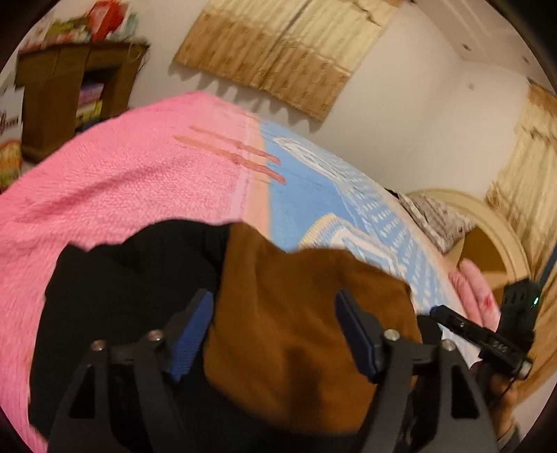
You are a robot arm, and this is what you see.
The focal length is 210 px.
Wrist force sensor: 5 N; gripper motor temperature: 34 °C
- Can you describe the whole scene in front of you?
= I'm looking at a bed in a bedroom, with pink bedding on one side and blue patterned bedding on the other. Brown and black fabric that looks like clothing lies in the foreground near my gripper fingers. Behind the bed are a brown cabinet, light-coloured curtains and a pillow by the headboard.
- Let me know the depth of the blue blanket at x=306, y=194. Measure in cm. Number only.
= 47
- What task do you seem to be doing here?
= I seem to be handling or folding a piece of clothing on a bed.
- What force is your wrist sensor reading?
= My wrist force sensor reads 5 N.
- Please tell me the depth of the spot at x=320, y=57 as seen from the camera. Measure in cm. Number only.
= 124
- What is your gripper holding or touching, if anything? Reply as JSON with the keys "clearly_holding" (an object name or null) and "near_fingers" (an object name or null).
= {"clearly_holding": null, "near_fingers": "brown and black fabric"}
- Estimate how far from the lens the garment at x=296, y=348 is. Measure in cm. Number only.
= 12
